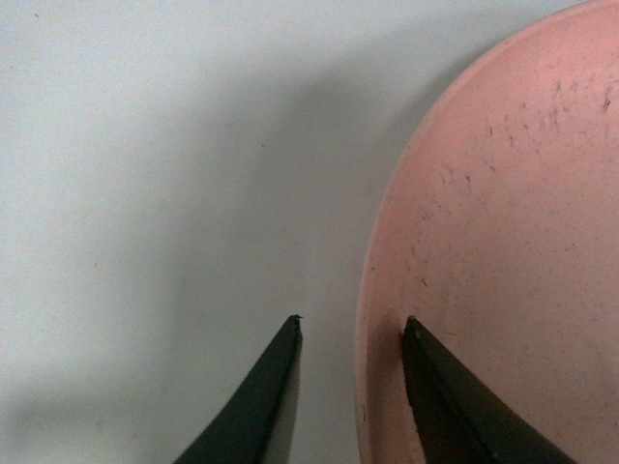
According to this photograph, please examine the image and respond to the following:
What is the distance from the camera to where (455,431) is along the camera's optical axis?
0.232 ft

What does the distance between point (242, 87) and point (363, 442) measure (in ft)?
0.377

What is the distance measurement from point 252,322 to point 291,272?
1.9 centimetres

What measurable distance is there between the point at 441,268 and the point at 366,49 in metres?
0.086

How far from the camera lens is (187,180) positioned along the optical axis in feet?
0.405

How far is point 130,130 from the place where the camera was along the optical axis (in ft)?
0.416

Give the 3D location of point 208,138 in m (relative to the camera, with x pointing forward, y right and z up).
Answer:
(0.128, -0.033, 0.033)

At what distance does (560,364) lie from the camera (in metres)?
0.108

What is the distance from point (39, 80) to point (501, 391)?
0.574 feet

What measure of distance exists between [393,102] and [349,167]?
3.0cm

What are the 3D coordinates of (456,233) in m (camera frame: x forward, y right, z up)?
(0.114, 0.043, 0.001)

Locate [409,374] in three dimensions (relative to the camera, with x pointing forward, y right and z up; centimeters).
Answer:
(9.3, 2.4, -3.3)

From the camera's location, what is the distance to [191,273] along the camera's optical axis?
11.6 centimetres

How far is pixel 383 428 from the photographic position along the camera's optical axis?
90 mm

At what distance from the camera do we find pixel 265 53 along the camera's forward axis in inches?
5.45

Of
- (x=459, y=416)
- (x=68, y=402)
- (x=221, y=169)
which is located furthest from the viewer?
(x=221, y=169)

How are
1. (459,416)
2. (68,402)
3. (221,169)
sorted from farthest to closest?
1. (221,169)
2. (68,402)
3. (459,416)

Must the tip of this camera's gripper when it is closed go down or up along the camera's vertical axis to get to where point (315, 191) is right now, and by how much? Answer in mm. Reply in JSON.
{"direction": "up", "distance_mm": 36}

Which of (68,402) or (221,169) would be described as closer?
(68,402)

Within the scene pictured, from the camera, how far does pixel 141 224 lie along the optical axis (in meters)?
0.118

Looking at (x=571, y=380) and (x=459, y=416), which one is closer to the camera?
(x=459, y=416)

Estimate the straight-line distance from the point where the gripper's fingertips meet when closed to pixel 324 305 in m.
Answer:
0.014

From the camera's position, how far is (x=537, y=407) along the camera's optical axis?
4.13 inches

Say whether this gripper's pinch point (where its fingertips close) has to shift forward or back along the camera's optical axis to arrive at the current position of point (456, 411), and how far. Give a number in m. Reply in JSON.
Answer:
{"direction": "back", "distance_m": 0.032}

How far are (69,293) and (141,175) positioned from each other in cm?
4.1

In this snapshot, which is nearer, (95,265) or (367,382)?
(367,382)

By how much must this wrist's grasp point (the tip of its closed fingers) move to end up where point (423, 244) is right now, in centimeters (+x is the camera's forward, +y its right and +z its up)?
(0.8, 2.3, 2.0)
